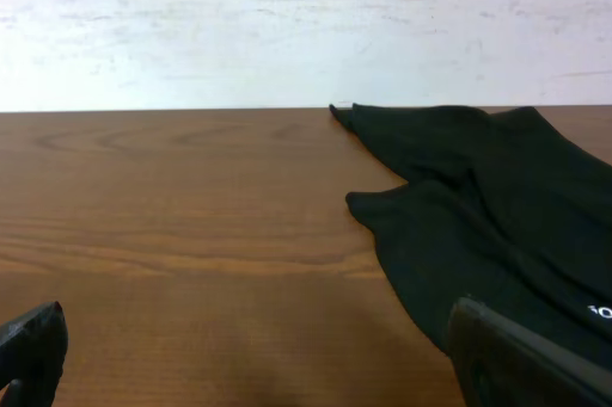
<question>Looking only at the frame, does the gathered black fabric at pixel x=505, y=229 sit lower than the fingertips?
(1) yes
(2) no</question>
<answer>(2)</answer>
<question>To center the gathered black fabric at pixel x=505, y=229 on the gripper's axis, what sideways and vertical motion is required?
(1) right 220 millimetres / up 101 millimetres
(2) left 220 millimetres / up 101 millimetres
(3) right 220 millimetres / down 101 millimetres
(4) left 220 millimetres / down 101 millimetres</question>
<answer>(3)</answer>
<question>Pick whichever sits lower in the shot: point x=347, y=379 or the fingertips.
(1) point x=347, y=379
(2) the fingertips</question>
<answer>(1)</answer>
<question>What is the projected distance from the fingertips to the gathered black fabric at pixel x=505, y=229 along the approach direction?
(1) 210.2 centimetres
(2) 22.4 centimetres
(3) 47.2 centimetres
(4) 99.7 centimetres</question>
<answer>(2)</answer>
